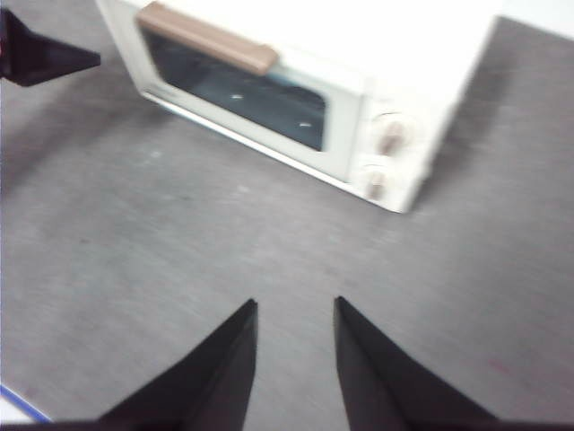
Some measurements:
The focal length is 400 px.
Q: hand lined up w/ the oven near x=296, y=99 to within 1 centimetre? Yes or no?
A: no
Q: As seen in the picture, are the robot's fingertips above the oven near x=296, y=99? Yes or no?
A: No.
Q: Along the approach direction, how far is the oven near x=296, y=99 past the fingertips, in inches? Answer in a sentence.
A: Counting only the direction the gripper points, the oven near x=296, y=99 is ahead of the jaw tips by 12.1 inches.
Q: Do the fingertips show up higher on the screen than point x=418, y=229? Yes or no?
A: No.
